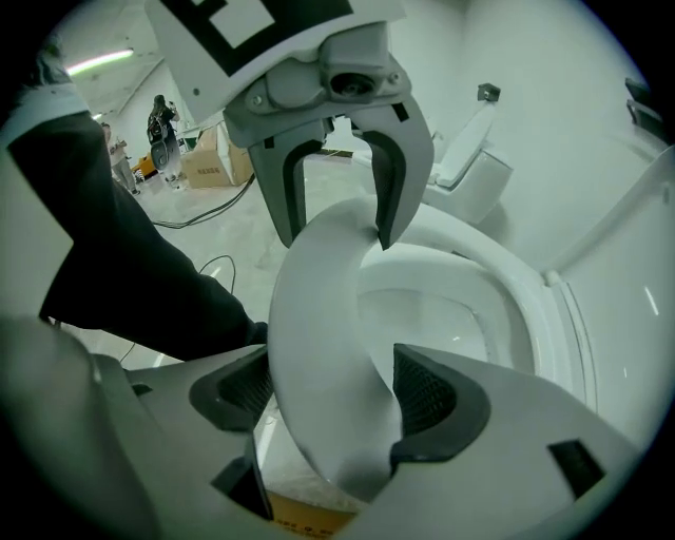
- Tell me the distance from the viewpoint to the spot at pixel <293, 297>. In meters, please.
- ~0.093m
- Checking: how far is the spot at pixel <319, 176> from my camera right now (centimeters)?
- ~141.7cm
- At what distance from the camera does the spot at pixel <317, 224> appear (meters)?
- ~0.119m
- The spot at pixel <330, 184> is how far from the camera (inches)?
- ~52.2in
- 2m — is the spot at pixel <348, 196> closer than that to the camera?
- yes
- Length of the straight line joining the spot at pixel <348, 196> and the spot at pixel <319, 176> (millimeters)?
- ~466mm
